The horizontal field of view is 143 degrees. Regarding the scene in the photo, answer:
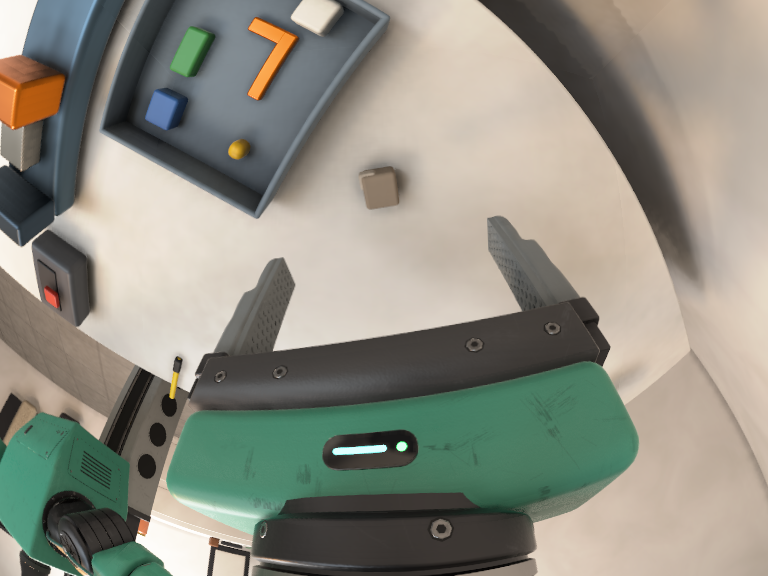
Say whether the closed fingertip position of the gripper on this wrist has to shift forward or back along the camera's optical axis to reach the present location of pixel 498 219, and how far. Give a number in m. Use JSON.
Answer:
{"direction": "back", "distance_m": 0.018}

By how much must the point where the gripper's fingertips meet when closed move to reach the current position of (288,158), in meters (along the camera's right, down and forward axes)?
(-0.065, -0.068, 0.024)

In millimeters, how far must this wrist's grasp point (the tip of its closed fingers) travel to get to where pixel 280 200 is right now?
134

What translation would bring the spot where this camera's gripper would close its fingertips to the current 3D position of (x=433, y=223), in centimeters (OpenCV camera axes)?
(4.3, -3.8, 10.2)

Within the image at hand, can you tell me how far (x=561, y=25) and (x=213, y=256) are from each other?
0.52 m

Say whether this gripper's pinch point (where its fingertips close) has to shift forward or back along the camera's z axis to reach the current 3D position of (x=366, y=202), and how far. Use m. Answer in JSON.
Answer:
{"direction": "forward", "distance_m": 0.067}

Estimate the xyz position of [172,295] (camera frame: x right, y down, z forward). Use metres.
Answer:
(-0.247, 0.009, 0.302)

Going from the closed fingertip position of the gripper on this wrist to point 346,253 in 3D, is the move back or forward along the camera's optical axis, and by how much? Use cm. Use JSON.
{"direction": "forward", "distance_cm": 11.8}

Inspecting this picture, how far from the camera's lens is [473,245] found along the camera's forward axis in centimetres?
28.1

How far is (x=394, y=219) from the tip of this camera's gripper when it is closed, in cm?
10.7

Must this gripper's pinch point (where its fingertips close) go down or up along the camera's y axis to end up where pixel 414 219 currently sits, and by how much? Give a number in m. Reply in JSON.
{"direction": "up", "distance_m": 0.040}

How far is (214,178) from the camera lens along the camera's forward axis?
0.21m

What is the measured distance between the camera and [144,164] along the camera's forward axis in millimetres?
209

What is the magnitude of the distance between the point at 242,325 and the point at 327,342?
0.24 metres

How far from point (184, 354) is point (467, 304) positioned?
0.38 metres

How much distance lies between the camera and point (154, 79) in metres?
0.16

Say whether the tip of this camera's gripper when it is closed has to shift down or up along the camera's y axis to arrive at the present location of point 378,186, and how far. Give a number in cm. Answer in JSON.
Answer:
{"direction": "up", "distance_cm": 5.6}

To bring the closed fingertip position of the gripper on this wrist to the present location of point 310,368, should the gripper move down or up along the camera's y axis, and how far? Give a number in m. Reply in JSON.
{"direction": "down", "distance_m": 0.040}

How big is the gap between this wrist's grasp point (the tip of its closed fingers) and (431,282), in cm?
15.0

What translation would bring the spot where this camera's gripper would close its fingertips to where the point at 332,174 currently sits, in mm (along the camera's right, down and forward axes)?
(-43, -72, 72)
